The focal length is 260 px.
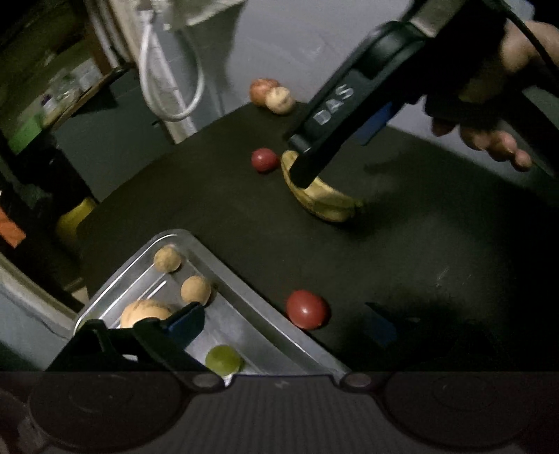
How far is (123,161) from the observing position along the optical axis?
0.90 metres

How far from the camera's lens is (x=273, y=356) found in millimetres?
189

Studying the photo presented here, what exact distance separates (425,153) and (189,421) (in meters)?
0.37

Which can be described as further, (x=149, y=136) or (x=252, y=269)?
(x=149, y=136)

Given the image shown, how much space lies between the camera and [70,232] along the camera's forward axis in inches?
46.70

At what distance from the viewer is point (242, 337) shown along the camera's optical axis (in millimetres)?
203

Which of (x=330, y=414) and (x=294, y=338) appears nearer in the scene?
(x=330, y=414)

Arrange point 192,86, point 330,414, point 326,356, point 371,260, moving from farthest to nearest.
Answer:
point 192,86 > point 371,260 > point 326,356 > point 330,414

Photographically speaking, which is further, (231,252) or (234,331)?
(231,252)

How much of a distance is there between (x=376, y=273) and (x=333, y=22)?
1.175 ft

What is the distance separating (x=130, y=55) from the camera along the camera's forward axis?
0.50 metres

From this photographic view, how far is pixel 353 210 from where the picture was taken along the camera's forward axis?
0.23 m

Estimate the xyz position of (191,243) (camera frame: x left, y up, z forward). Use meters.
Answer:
(0.095, -0.001, 0.258)

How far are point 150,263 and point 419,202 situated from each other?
0.31 m

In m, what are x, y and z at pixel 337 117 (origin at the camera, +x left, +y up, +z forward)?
(-0.024, 0.056, 0.104)

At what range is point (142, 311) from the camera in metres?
0.18

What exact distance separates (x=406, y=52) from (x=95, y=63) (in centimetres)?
194.5

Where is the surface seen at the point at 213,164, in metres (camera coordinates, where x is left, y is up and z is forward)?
(0.106, 0.117, 0.370)

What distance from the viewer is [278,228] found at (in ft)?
0.87

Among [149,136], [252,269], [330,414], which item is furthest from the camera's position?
[149,136]

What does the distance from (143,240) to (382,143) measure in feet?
1.15

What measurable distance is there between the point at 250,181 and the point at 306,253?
137mm

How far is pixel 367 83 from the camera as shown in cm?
8.9
